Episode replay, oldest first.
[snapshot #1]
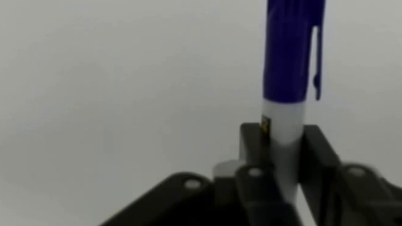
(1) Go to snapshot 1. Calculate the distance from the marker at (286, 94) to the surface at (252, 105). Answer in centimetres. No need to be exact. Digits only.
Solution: 16
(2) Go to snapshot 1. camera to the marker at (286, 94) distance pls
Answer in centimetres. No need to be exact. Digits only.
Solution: 15
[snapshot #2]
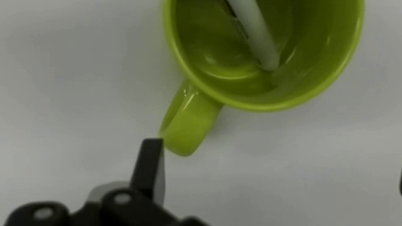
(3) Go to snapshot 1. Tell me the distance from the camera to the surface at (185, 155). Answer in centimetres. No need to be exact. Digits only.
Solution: 31
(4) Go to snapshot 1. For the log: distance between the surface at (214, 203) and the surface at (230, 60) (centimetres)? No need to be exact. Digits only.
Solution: 19
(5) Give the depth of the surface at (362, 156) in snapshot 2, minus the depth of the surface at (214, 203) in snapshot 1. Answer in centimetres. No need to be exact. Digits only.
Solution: 17
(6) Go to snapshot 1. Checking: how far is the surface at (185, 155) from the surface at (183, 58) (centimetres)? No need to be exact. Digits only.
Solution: 7
